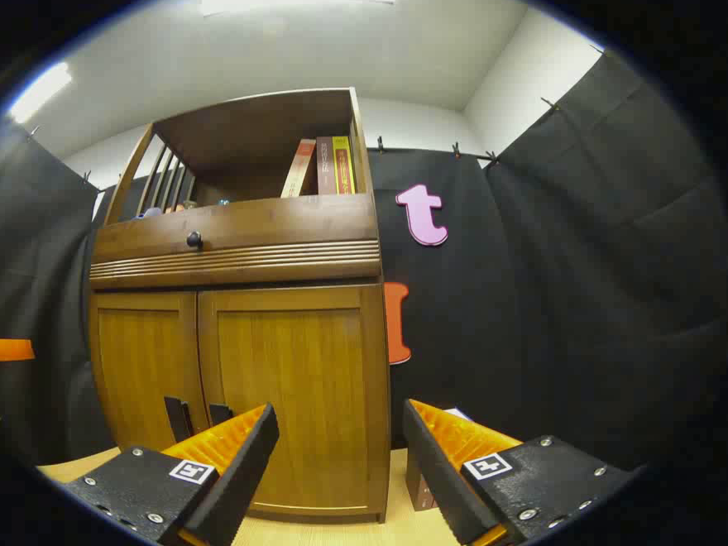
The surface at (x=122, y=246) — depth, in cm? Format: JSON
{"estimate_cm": 33.9}

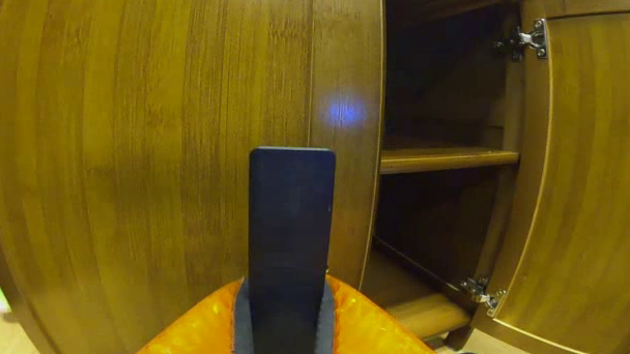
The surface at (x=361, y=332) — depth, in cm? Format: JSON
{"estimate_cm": 9.6}

